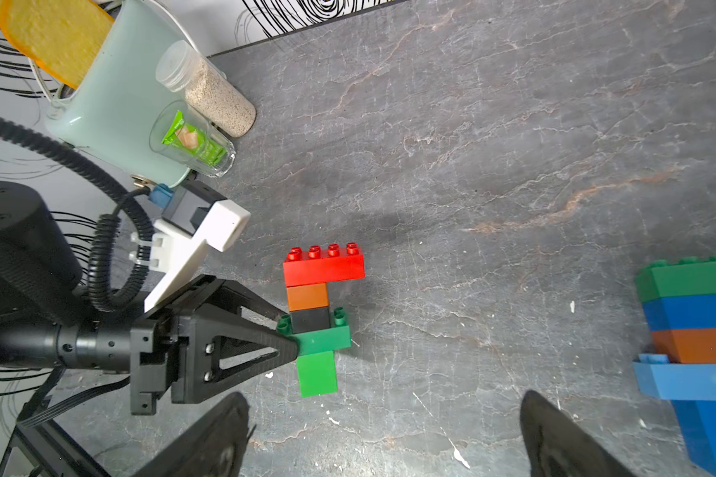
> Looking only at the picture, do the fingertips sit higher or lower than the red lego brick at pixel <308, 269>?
lower
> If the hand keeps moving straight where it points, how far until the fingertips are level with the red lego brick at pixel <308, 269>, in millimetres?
134
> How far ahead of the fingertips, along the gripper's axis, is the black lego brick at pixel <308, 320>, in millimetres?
121
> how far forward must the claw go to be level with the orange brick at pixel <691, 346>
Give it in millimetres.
69
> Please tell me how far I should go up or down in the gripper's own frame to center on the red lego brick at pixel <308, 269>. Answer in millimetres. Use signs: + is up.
-30
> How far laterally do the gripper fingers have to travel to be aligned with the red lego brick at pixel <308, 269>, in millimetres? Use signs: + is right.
-64
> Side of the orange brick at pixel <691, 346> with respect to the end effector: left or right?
right
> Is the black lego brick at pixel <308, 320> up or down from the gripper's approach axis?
down
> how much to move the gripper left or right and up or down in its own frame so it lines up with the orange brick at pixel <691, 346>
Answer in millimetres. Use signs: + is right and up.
193, -43
